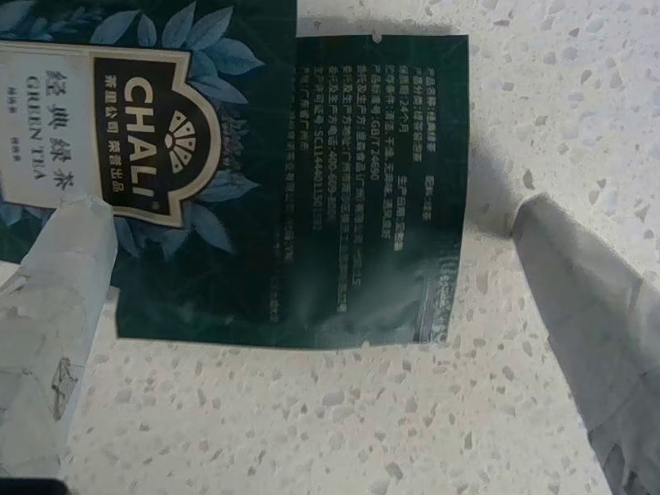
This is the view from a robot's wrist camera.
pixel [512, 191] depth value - 12.7 cm.
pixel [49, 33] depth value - 11.1 cm.
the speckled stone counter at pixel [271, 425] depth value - 13.6 cm.
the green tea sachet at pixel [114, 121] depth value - 11.2 cm.
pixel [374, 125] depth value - 11.7 cm.
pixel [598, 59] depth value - 12.3 cm.
